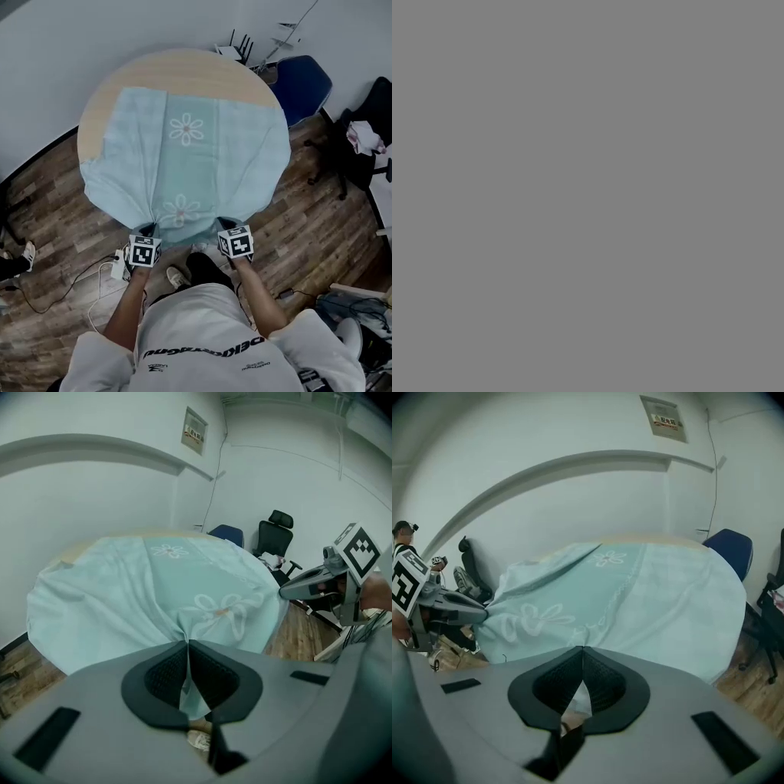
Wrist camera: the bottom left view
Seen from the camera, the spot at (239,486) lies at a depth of 1.3 m.
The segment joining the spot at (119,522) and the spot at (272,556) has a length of 1.8 m.
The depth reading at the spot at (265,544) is 1.4 m.
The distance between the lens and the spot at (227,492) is 1.4 m.
